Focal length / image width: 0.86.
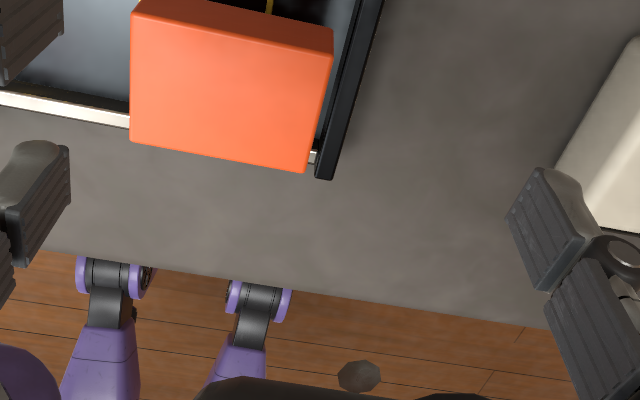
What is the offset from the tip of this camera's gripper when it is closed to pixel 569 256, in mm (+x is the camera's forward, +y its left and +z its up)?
(-16, -66, -29)

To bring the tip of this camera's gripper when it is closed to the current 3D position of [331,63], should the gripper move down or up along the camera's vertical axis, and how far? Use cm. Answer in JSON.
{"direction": "up", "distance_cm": 3.9}

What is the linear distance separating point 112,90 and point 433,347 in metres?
1.507

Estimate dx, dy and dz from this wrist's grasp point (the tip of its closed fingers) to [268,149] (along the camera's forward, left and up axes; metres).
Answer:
(0.092, 0.019, 0.007)

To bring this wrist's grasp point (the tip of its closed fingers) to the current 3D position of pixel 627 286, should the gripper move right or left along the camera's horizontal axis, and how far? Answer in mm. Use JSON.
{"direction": "right", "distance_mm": 73}

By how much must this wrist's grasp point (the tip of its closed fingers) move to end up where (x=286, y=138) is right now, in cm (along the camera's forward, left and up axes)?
(8.9, 1.1, 1.2)

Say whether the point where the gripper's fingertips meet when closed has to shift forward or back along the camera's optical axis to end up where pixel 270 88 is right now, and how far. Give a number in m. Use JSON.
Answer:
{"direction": "forward", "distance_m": 0.074}

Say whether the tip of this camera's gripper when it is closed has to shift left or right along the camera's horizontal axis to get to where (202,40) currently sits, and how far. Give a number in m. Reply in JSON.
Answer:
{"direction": "left", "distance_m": 0.042}

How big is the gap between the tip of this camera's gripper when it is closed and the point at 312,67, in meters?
0.078

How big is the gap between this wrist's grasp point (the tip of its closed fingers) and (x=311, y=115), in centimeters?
8.4

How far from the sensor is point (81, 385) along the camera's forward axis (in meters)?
0.761

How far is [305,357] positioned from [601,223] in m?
1.470

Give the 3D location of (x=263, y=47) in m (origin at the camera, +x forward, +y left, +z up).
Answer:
(0.216, 0.022, 0.060)

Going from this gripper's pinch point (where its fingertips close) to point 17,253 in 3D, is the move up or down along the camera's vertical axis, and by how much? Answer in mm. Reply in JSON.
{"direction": "down", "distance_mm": 29}

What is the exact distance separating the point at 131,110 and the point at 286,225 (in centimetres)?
15.9

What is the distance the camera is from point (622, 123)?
0.277m

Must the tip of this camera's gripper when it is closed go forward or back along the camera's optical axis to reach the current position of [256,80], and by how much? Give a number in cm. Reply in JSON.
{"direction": "forward", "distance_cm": 7.1}

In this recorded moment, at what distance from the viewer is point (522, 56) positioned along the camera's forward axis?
29.5 cm

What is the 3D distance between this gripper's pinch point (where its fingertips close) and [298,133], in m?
0.088

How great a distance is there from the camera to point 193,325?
1593 millimetres
